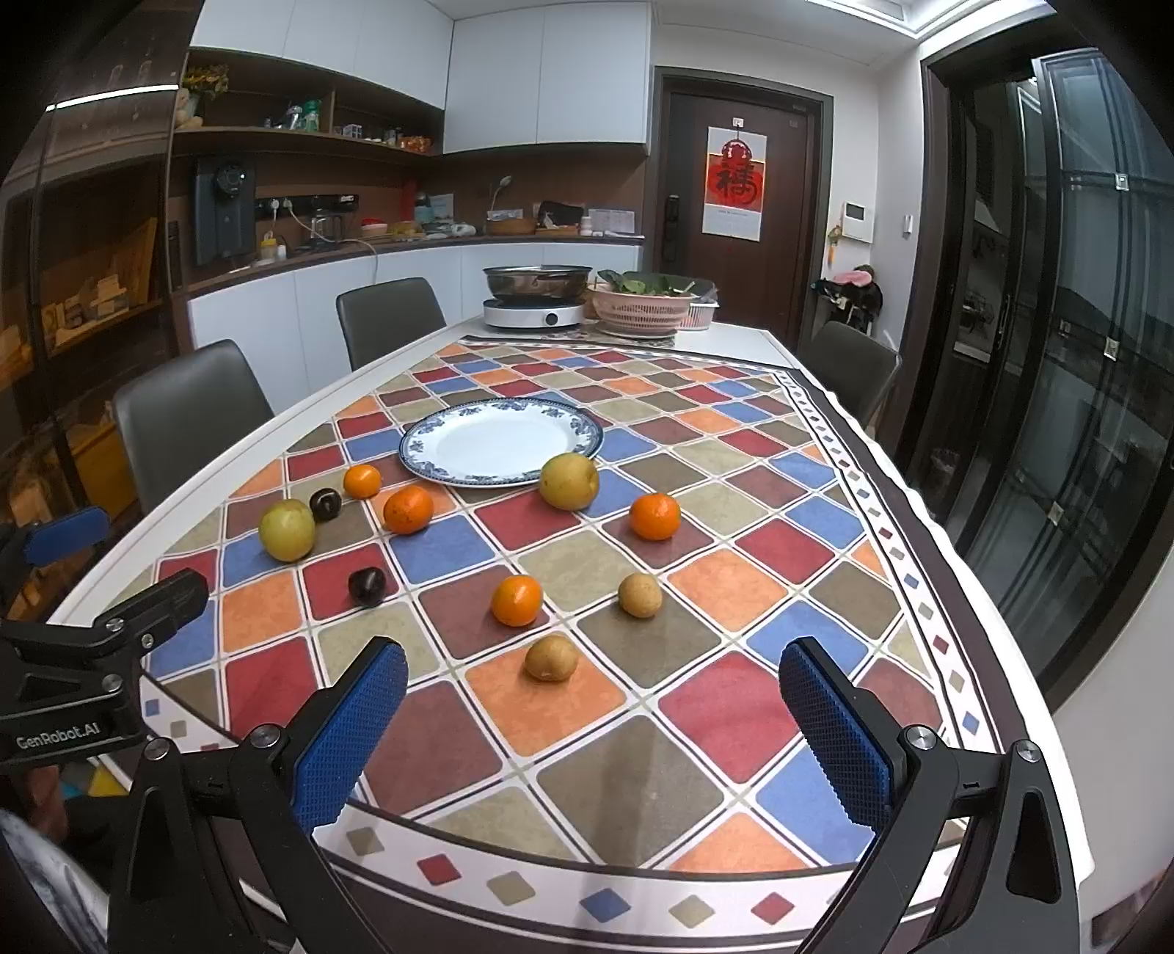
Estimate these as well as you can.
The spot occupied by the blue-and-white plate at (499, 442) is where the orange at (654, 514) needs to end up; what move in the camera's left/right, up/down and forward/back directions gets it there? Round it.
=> Left: 15 centimeters, up: 8 centimeters, forward: 15 centimeters.
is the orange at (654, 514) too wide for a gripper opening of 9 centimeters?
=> No.
